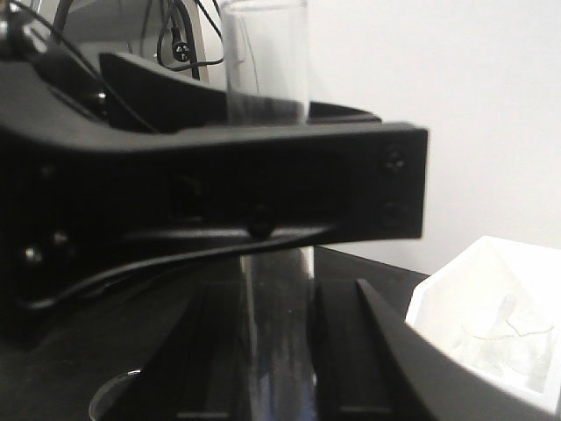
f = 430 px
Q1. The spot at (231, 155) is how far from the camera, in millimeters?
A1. 75 mm

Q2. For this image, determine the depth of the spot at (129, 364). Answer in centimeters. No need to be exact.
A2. 64 cm

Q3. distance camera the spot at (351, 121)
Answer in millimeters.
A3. 96 mm

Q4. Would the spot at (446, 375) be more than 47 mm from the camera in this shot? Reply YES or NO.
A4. YES

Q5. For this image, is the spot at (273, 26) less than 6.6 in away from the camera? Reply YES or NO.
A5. YES

